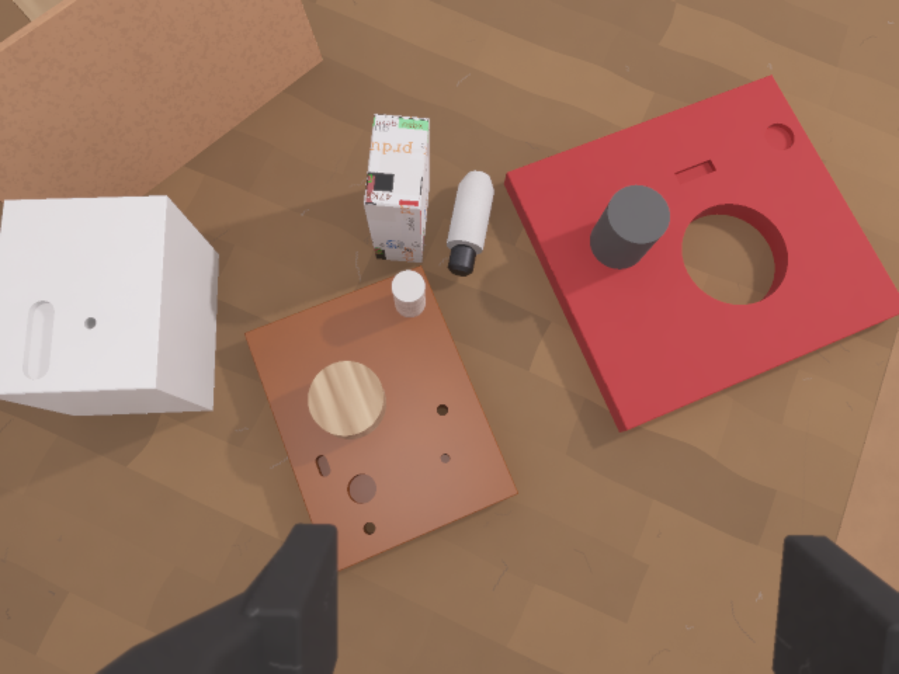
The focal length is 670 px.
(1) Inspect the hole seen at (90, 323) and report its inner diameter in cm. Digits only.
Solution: 0.5
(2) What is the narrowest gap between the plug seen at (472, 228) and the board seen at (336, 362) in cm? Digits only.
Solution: 1.2
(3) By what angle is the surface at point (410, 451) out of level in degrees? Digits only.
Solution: 0
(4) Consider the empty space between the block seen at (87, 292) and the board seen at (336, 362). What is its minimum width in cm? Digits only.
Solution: 1.8
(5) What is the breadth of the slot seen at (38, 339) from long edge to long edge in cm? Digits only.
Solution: 1.0
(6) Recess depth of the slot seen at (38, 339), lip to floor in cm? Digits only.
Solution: 0.4
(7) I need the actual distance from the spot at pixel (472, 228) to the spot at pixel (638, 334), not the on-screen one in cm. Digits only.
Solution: 9.8
